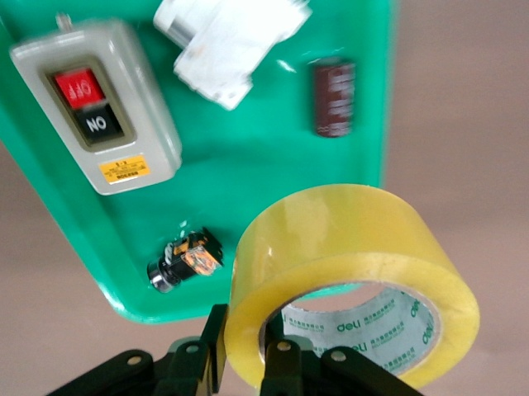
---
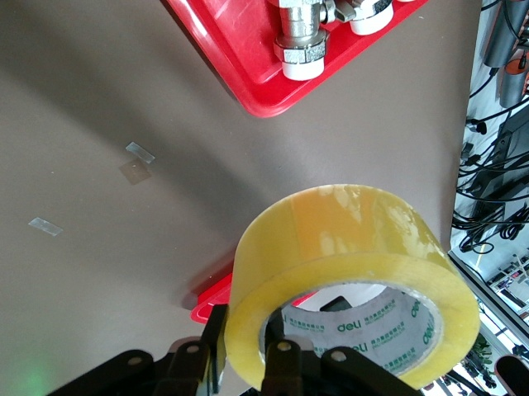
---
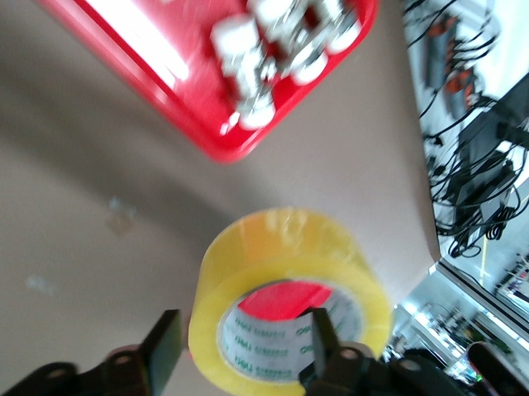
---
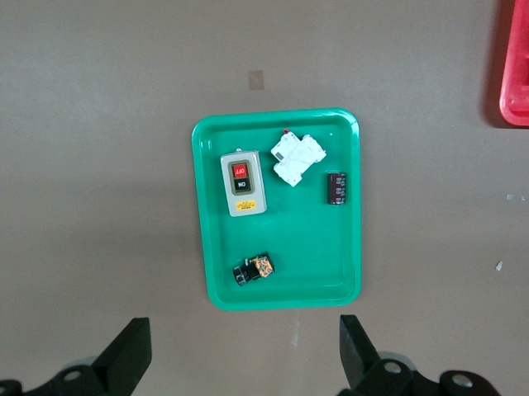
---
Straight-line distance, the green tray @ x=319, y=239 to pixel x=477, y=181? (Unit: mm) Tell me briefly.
Straight-line distance, the green tray @ x=319, y=239 to pixel x=477, y=181: 280 mm.
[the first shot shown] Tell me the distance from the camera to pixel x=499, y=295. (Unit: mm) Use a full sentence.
The distance from the camera to pixel x=499, y=295 is 409 mm.
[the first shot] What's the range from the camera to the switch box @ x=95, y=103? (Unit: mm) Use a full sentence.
Relative to the camera, the switch box @ x=95, y=103 sits at a depth of 183 mm.
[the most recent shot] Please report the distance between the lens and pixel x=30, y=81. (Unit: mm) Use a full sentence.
Relative to the camera, pixel x=30, y=81 sits at a depth of 518 mm.
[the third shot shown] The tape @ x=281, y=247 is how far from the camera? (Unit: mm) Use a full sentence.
The camera is separated from the tape @ x=281, y=247 by 163 mm.
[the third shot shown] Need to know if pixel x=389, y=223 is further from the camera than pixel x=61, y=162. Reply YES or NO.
YES
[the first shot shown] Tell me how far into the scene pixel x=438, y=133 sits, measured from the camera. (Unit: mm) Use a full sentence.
In camera coordinates, pixel x=438, y=133 has a depth of 269 mm.
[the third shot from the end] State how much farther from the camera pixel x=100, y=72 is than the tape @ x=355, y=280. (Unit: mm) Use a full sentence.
Seen from the camera, pixel x=100, y=72 lies further off than the tape @ x=355, y=280 by about 142 mm.
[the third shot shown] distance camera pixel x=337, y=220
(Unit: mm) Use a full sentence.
The estimated depth of pixel x=337, y=220 from the camera is 624 mm.
